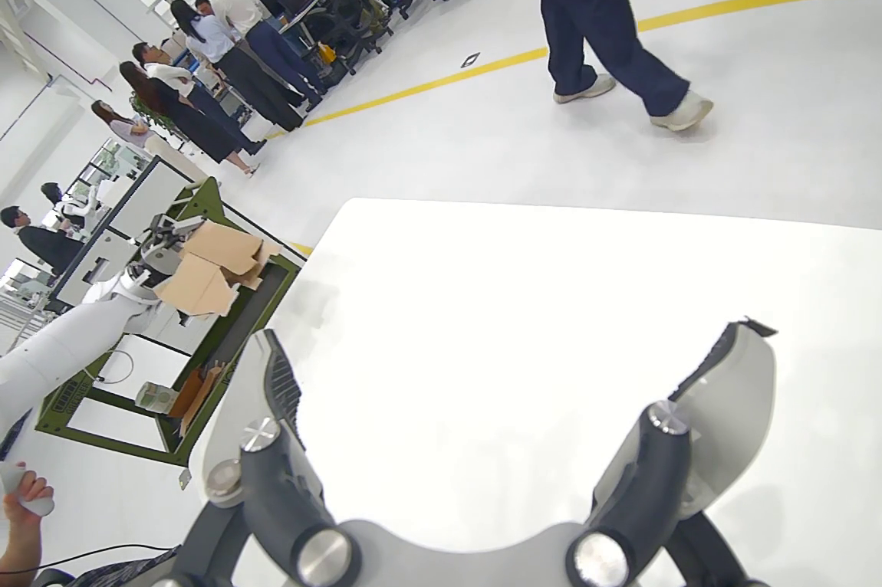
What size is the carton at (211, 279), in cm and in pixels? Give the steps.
Real size ≈ 15.5 cm
Edges: (189, 314), (242, 232)
Apparent size = sqrt((242 - 189)^2 + (314 - 232)^2) = 98 px
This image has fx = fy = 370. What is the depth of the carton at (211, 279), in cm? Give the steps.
Depth = focal length * real size / apparent size = 370 * 15.5 / 98 = 58.5 cm
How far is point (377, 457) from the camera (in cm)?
41.2
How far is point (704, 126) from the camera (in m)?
1.136
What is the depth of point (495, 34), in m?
2.292
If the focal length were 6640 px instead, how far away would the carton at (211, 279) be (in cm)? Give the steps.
Depth = focal length * real size / apparent size = 6640 * 15.5 / 98 = 1050.2 cm
